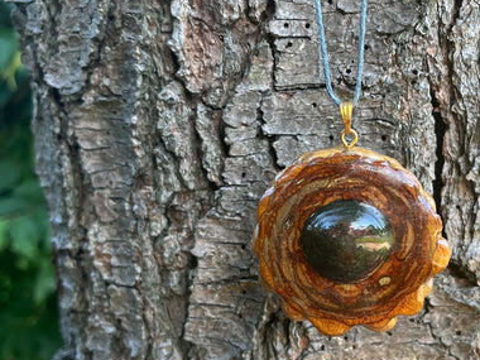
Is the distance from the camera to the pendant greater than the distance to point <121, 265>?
No.
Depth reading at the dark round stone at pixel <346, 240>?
22.9 centimeters.
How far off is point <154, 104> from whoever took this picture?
25.0 centimeters.
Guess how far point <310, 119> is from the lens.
24.4 centimeters.
